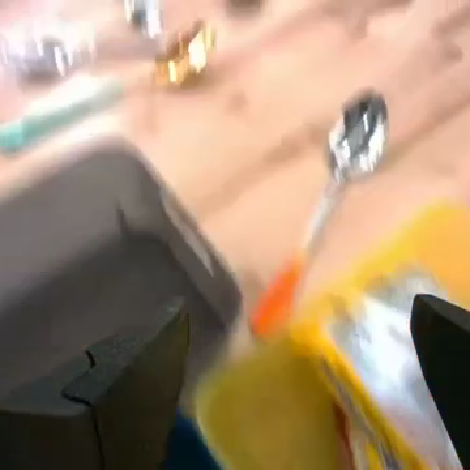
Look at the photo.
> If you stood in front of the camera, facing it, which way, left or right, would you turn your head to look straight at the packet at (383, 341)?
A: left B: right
A
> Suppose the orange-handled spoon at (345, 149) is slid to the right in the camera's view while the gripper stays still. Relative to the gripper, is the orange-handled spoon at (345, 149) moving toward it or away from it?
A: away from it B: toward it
A
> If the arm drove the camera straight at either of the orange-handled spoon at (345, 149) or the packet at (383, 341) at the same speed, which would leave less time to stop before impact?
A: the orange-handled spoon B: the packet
B
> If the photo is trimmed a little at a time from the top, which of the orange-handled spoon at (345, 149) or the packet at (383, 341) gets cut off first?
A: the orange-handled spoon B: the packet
A
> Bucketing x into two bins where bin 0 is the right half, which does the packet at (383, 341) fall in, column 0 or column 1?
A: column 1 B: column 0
B
